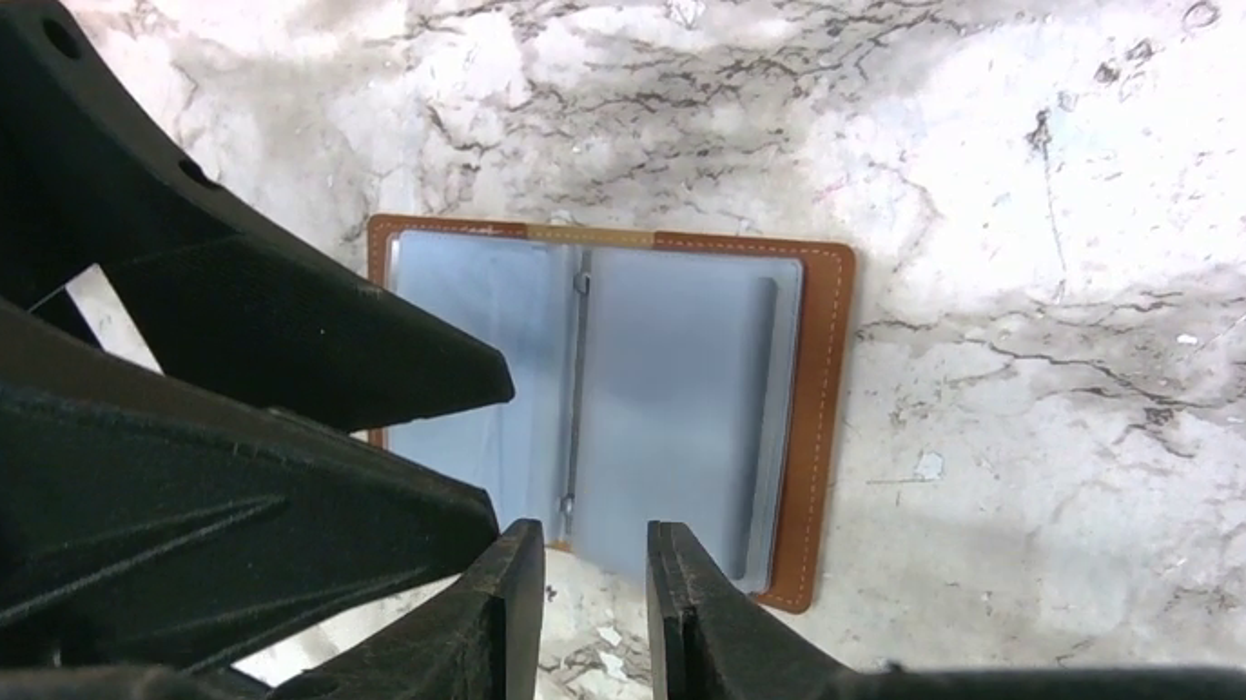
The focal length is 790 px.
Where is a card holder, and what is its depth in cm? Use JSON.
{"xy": [652, 330], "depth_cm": 23.6}
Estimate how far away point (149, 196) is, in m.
0.155
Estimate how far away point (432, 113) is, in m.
0.258
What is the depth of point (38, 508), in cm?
11.7
